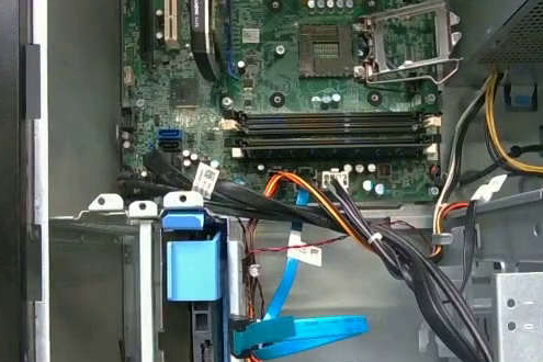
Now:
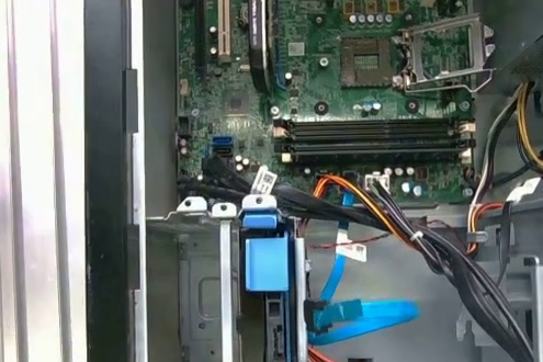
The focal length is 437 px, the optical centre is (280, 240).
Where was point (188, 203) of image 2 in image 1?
[101, 201]
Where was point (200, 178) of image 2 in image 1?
[143, 174]
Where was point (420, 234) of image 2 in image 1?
[379, 236]
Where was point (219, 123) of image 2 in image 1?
[167, 115]
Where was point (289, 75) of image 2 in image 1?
[241, 63]
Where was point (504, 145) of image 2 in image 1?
[472, 141]
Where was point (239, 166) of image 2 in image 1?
[187, 161]
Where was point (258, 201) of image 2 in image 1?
[182, 199]
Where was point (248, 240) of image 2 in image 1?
[170, 243]
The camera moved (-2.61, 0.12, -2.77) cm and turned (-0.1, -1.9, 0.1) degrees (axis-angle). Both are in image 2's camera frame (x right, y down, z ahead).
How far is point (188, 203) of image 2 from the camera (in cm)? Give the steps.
Same point in image 1: (101, 201)
Lens distortion: small
Corrected for the turn = (101, 201) rotated by (0.1, 1.9, -0.1) degrees = (118, 201)
Disparity in x = 118 - 188 = -70 px
Pixels from centre = 118 - 280 = -162 px
Depth = (focal length × move right - pixels from centre × move ahead) / disparity = (437 × (-2.61) - (-162) × (-2.77)) / (-70) = (-1140.57 - 448.74) / (-70) = -1589.31 / (-70) = 22.7 cm
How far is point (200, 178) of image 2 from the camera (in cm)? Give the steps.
Same point in image 1: (143, 174)
Lens distortion: small
Corrected for the turn = (143, 174) rotated by (0.1, 1.9, -0.1) degrees = (159, 174)
Disparity in x = 159 - 200 = -41 px
Pixels from centre = 159 - 280 = -121 px
Depth = (focal length × move right - pixels from centre × move ahead) / disparity = (437 × (-2.61) - (-121) × (-2.77)) / (-41) = (-1140.57 - 335.17) / (-41) = -1475.74 / (-41) = 36.0 cm
